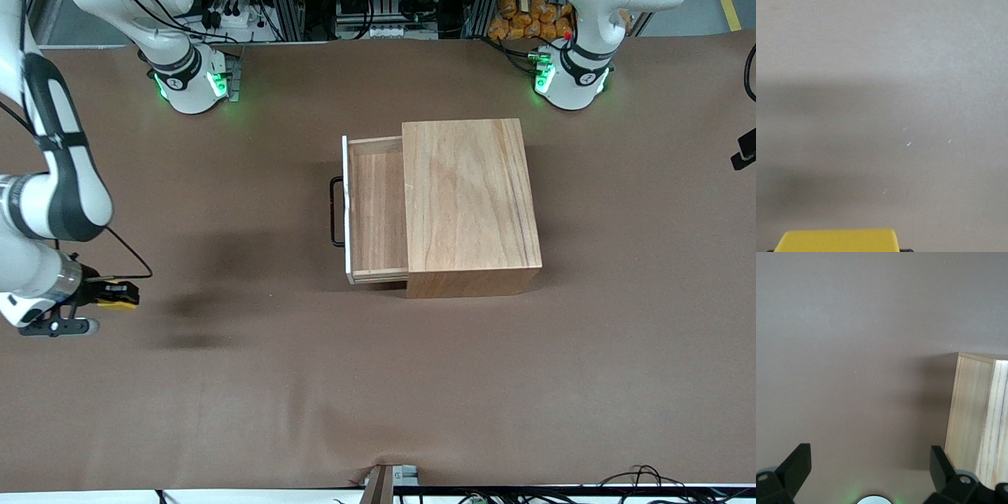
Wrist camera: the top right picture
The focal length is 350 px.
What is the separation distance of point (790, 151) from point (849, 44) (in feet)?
0.361

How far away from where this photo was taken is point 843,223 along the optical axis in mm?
321

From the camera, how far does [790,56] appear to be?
299 millimetres

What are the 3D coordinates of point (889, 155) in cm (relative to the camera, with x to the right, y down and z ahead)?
(0.7, 2.7, 31.2)

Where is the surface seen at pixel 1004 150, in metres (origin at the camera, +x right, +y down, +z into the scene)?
(0.108, 0.022, 0.312)

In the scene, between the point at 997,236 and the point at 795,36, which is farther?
the point at 997,236

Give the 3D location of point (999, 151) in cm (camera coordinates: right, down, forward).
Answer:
(10.4, 2.3, 31.2)

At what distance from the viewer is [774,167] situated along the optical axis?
31.3 centimetres

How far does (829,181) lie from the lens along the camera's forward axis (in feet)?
1.035

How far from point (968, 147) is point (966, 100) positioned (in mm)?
42

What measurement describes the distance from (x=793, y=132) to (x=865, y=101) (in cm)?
7.0

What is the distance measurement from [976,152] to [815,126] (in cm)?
14.6

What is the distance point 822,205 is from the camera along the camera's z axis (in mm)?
319

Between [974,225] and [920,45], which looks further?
[974,225]

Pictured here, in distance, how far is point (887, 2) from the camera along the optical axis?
0.293 meters

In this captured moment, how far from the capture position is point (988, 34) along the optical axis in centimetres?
29.7

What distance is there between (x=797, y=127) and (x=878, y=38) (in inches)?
4.17

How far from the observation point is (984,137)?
0.310 meters

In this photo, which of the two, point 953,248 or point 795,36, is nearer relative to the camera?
point 795,36

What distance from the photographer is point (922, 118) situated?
0.307 m

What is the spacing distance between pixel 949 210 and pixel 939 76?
123mm
